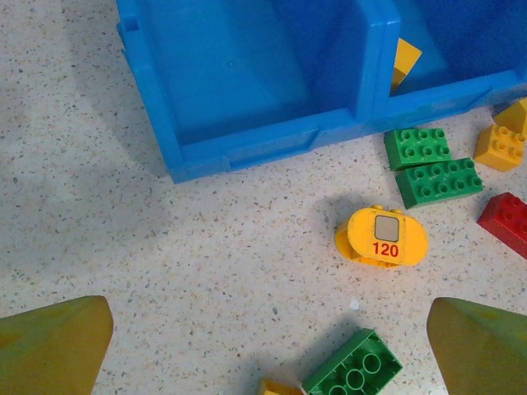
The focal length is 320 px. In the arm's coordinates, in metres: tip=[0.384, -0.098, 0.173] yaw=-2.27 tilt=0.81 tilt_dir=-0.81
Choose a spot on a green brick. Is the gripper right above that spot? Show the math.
Green brick: at (449, 180)
Where the gripper would land: (244, 309)
Offset right in the image ≈ 0.172 m
Offset up in the image ≈ 0.106 m
Image right, in the arm's axes = (cos(yaw), sin(yaw)) = (cos(-2.27), sin(-2.27)) = (-0.644, -0.765)
Image up, in the arm's axes = (-sin(yaw), cos(yaw)) = (0.765, -0.644)
Move = offset right · image right + offset up · image up = 0.172 · (-0.644, -0.765) + 0.106 · (0.765, -0.644) = (-0.030, -0.200) m
Target = tip + move = (0.384, -0.098) + (-0.030, -0.200) = (0.354, -0.298) m
Length of the move = √((-0.030)² + (-0.200)²) = 0.202 m
Lined up (within 0.02 m)? 0.202 ≥ 0.02, so no
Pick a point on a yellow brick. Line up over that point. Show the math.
Yellow brick: at (500, 146)
Where the gripper would land: (244, 309)
Offset right in the image ≈ 0.227 m
Offset up in the image ≈ 0.141 m
Image right, in the arm's axes = (cos(yaw), sin(yaw)) = (cos(-2.27), sin(-2.27)) = (-0.644, -0.765)
Image up, in the arm's axes = (-sin(yaw), cos(yaw)) = (0.765, -0.644)
Move = offset right · image right + offset up · image up = 0.227 · (-0.644, -0.765) + 0.141 · (0.765, -0.644) = (-0.038, -0.264) m
Target = tip + move = (0.384, -0.098) + (-0.038, -0.264) = (0.346, -0.362) m
Length of the move = √((-0.038)² + (-0.264)²) = 0.267 m
Lined up before moving (within 0.02 m)? 0.267 ≥ 0.02, so no
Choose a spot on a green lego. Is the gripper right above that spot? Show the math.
Green lego: at (363, 365)
Where the gripper would land: (244, 309)
Offset right in the image ≈ 0.084 m
Offset up in the image ≈ -0.036 m
Image right, in the arm's axes = (cos(yaw), sin(yaw)) = (cos(-2.27), sin(-2.27)) = (-0.644, -0.765)
Image up, in the arm's axes = (-sin(yaw), cos(yaw)) = (0.765, -0.644)
Move = offset right · image right + offset up · image up = 0.084 · (-0.644, -0.765) + (-0.036) · (0.765, -0.644) = (-0.082, -0.041) m
Target = tip + move = (0.384, -0.098) + (-0.082, -0.041) = (0.302, -0.139) m
Length of the move = √((-0.082)² + (-0.041)²) = 0.092 m
Lined up (within 0.02 m)? 0.092 ≥ 0.02, so no
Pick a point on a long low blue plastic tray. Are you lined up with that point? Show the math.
Long low blue plastic tray: at (248, 82)
Where the gripper would land: (244, 309)
Offset right in the image ≈ -0.002 m
Offset up in the image ≈ 0.201 m
Image right, in the arm's axes = (cos(yaw), sin(yaw)) = (cos(-2.27), sin(-2.27)) = (-0.644, -0.765)
Image up, in the arm's axes = (-sin(yaw), cos(yaw)) = (0.765, -0.644)
Move = offset right · image right + offset up · image up = -0.002 · (-0.644, -0.765) + 0.201 · (0.765, -0.644) = (0.155, -0.128) m
Target = tip + move = (0.384, -0.098) + (0.155, -0.128) = (0.539, -0.226) m
Length of the move = √(0.155² + (-0.128)²) = 0.201 m
Lined up (within 0.02 m)? 0.201 ≥ 0.02, so no
